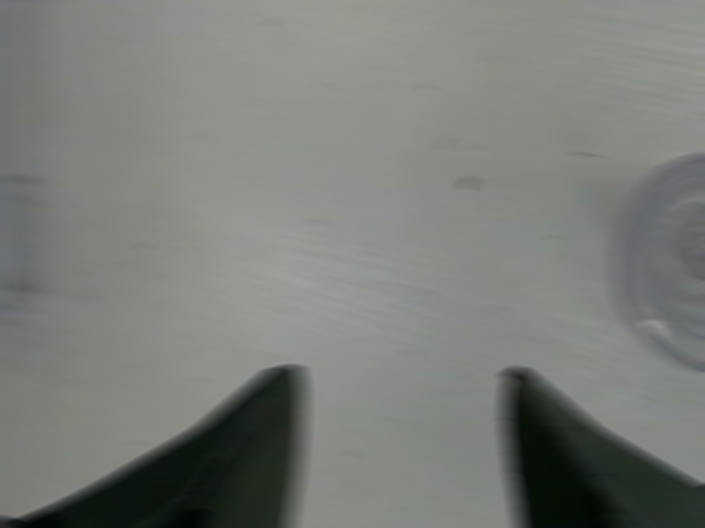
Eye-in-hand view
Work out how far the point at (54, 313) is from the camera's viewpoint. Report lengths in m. 0.437 m
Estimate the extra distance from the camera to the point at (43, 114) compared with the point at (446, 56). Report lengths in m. 0.092 m
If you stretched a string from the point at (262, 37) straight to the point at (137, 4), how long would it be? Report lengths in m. 0.073 m
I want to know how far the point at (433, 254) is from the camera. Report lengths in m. 0.344 m
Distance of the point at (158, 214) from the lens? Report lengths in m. 0.400 m
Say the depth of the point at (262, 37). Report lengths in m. 0.362 m
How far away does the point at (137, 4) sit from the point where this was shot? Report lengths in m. 0.386 m
